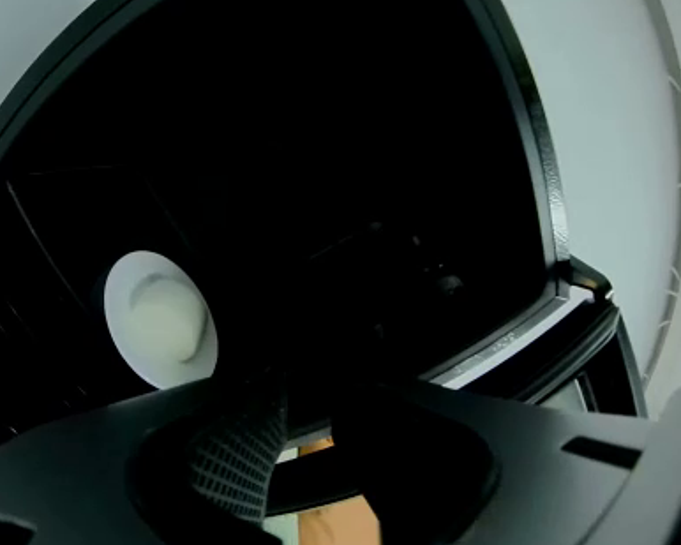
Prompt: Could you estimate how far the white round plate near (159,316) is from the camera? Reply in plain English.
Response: The camera is 0.214 m from the white round plate near (159,316).

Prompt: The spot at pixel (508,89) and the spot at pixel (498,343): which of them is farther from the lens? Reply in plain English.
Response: It would be the spot at pixel (498,343).

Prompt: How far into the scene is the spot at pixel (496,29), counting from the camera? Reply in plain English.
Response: Its depth is about 0.117 m.

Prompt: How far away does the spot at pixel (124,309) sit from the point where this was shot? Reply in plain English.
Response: The camera is 0.191 m from the spot at pixel (124,309).

